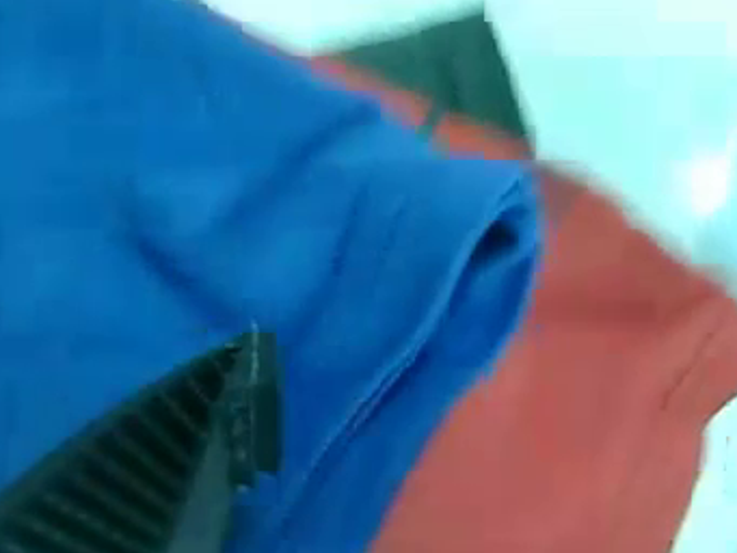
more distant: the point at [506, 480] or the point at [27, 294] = point at [506, 480]
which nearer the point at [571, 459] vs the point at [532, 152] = point at [571, 459]
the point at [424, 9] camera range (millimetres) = 277
